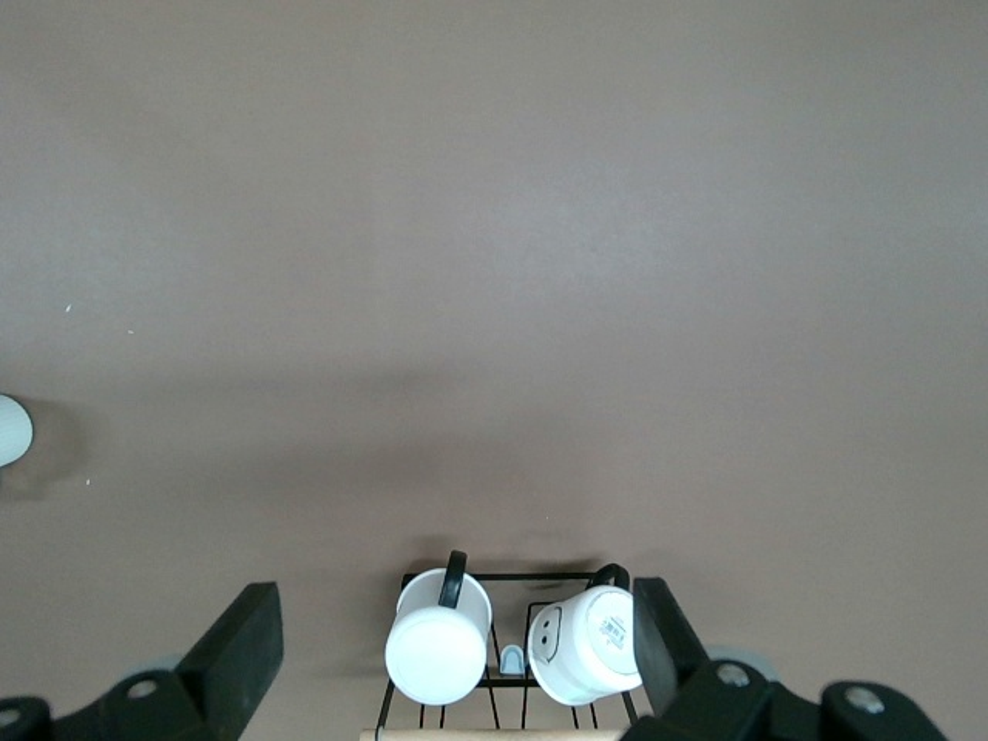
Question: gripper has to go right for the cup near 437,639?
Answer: Nope.

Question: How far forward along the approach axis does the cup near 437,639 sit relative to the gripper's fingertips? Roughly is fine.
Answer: 32cm.

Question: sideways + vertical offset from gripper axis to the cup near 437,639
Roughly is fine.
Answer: 4cm left, 20cm down.

